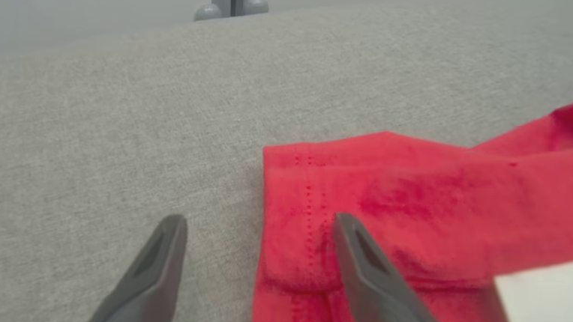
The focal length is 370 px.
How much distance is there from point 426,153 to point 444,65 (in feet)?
0.37

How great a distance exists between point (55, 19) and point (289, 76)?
392 millimetres

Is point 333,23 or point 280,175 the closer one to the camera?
point 280,175

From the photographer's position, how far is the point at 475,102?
203 millimetres

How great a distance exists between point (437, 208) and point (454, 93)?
0.12 meters

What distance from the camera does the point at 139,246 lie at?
11.9 cm

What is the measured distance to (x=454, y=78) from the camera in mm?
219

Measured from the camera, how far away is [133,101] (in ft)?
0.58

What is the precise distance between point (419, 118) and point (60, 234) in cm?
16.4

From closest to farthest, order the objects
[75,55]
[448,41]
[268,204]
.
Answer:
[268,204] → [75,55] → [448,41]

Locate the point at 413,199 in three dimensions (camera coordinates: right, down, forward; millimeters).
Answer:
(37, 11, 108)

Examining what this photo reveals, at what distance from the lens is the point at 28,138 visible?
5.98 inches

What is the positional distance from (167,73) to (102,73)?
0.111ft

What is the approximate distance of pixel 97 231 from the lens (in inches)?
4.80

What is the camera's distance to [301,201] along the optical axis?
4.62 inches

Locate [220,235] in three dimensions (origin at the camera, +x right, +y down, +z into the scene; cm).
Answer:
(-2.3, 2.6, 12.6)

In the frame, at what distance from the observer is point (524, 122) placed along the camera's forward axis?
195mm

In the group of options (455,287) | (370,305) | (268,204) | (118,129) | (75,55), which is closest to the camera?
(370,305)

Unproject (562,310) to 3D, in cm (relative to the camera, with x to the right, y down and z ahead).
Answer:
(6.3, 3.4, 8.1)

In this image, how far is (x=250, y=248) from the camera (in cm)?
12.3

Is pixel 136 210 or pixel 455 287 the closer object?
pixel 455 287

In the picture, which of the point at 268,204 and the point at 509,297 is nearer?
the point at 509,297

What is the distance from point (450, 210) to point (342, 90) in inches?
4.25
